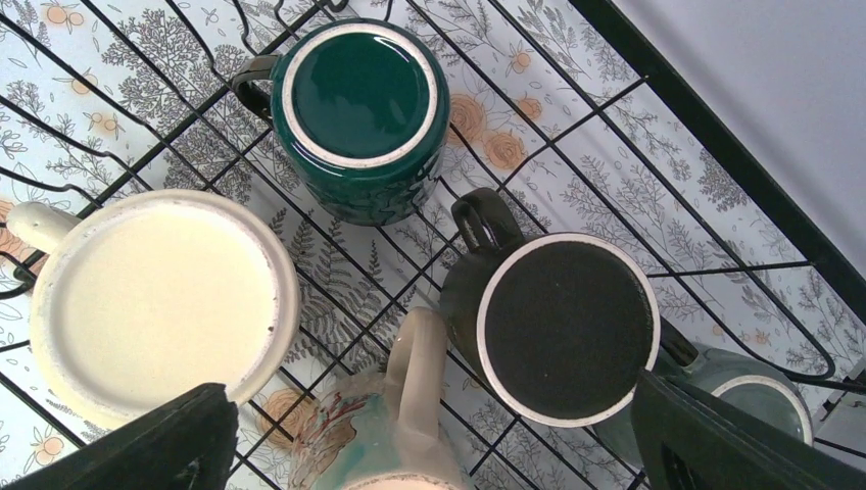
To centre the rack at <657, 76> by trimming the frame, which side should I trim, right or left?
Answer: left
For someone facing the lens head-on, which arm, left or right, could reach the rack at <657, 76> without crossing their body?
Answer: left
